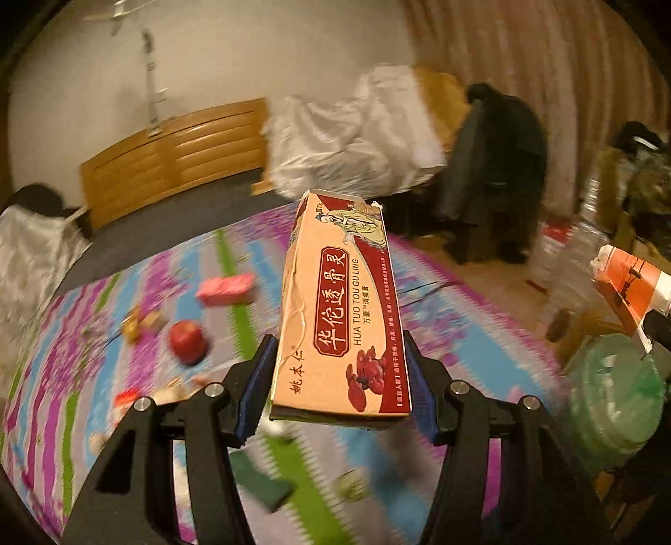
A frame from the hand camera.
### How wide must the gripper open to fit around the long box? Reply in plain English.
The long box: about 50 mm.

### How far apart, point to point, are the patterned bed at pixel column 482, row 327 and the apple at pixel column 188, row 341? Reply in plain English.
I get 499 mm.

